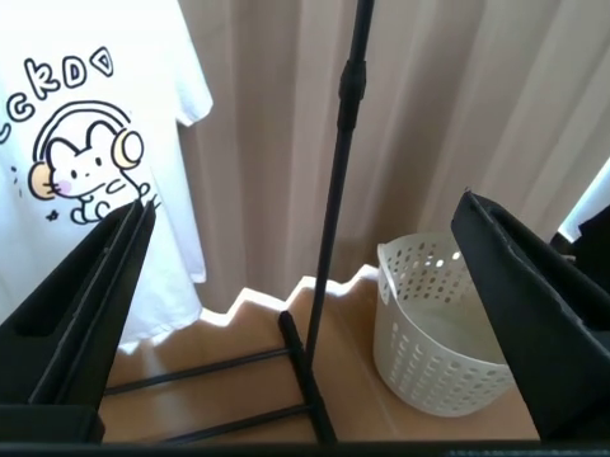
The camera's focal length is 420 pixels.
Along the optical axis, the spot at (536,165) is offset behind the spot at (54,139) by 76 centimeters.
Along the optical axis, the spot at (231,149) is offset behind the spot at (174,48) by 27 centimeters.
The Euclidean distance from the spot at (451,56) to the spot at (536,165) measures 54 centimeters.
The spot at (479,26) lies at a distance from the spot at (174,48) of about 61 centimeters.
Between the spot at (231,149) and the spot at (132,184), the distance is 31 centimeters.
